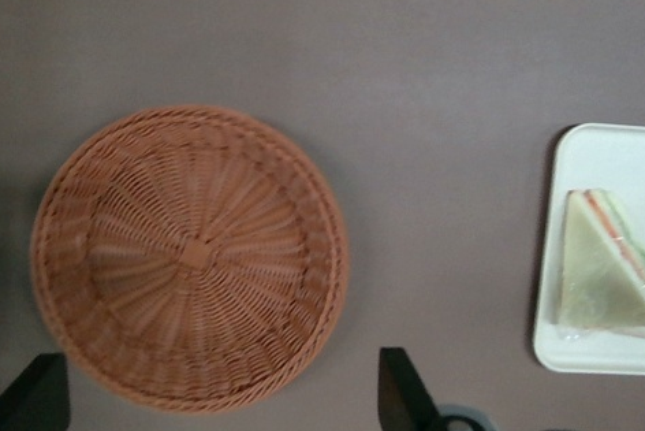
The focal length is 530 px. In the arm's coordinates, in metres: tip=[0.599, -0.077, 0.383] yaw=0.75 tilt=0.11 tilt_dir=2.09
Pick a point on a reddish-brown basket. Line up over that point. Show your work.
Reddish-brown basket: pixel (191, 246)
Spot straight below the gripper: (274, 207)
Offset right in the image ≈ -0.083 m
Offset up in the image ≈ -0.038 m
Image right, in the arm's axes = (cos(yaw), sin(yaw)) = (cos(0.75), sin(0.75)) = (0.732, 0.682)
Image up, in the arm's axes = (-sin(yaw), cos(yaw)) = (-0.682, 0.732)
Move = offset right × image right + offset up × image up = -0.083 × (0.732, 0.682) + (-0.038) × (-0.682, 0.732) = (-0.035, -0.084) m
Target = tip + move = (0.599, -0.077) + (-0.035, -0.084) = (0.564, -0.161) m
Length of the move = √((-0.035)² + (-0.084)²) = 0.091 m
Lined up before the move (within 0.02 m)? 0.091 ≥ 0.02, so no
